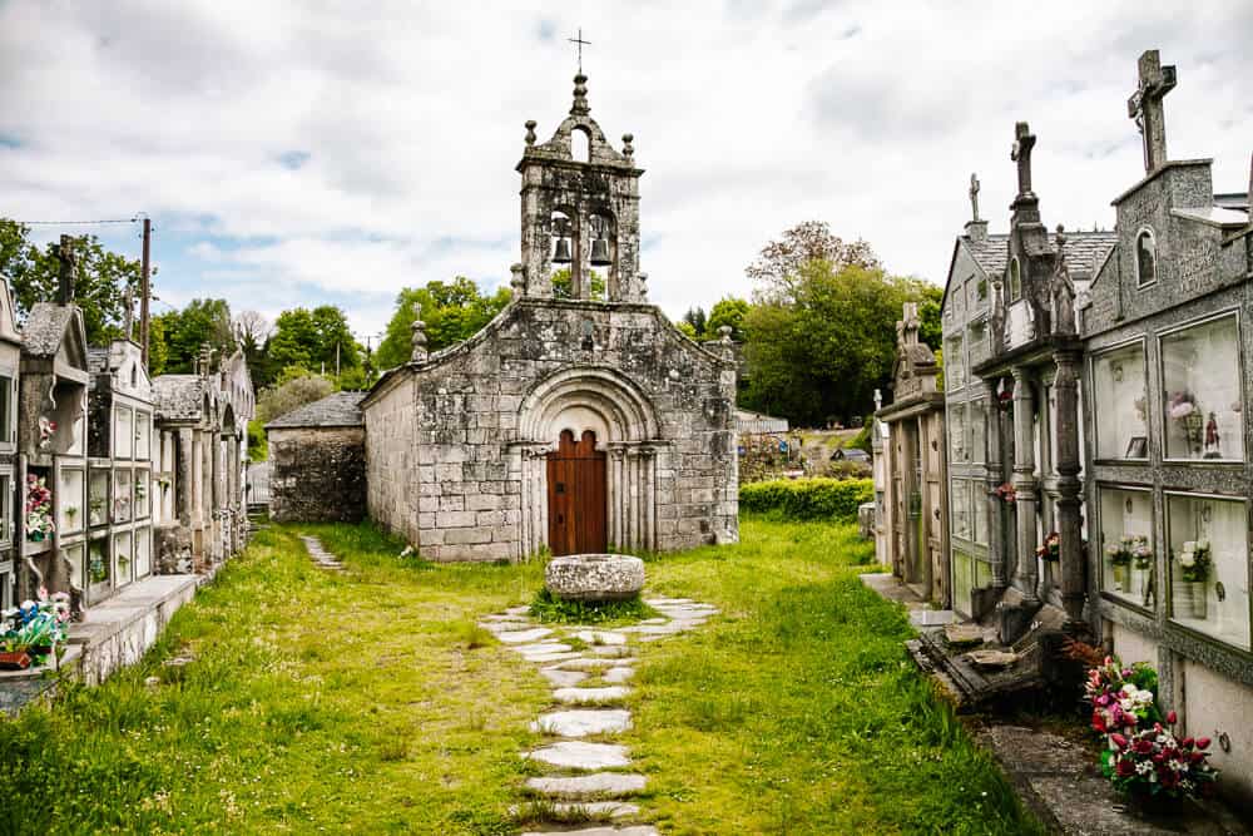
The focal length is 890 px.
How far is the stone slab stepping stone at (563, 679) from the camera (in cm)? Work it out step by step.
Opposite edges: (540, 671), (588, 676)
Real span ~ 40.4 cm
Apparent span = sqrt((588 - 540)**2 + (676 - 671)**2) = 48 px
Distance = focal length * real span / apparent span = 890 * 40.4 / 48 = 749.1 cm
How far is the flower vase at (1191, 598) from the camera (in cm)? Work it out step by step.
Opposite edges: (1182, 580), (1182, 621)
Real span ~ 20.1 cm
Apparent span = 621 - 580 = 41 px
Distance = focal length * real span / apparent span = 890 * 20.1 / 41 = 436.3 cm
